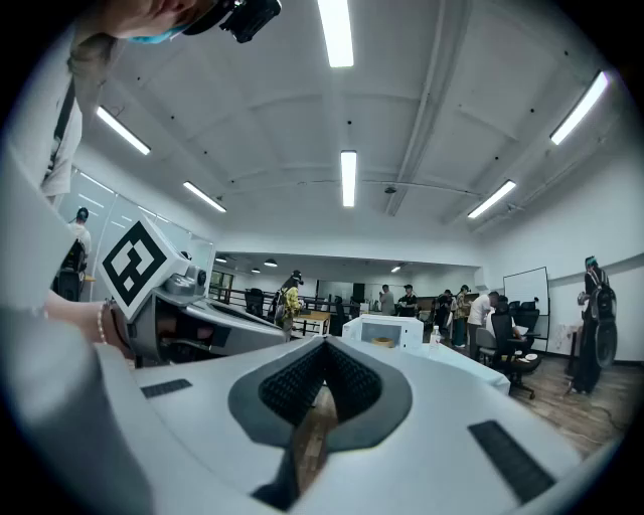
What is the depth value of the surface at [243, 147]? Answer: 7.7 ft
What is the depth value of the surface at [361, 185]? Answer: 10.2 ft
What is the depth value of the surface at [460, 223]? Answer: 11.2 ft
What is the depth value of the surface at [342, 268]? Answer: 17.3 ft
